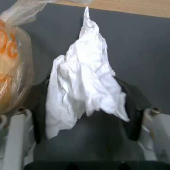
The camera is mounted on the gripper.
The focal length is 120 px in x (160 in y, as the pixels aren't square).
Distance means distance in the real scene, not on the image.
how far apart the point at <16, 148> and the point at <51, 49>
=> approximately 10.9 centimeters
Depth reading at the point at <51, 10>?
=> approximately 18.6 centimeters
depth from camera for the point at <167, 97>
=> approximately 14.5 centimeters
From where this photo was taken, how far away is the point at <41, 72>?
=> approximately 13.0 centimeters
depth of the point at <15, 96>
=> approximately 10.1 centimeters
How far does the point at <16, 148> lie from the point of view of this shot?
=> approximately 5.8 centimeters
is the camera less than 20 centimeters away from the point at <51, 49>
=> yes
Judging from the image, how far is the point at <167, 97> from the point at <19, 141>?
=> approximately 15.7 centimeters
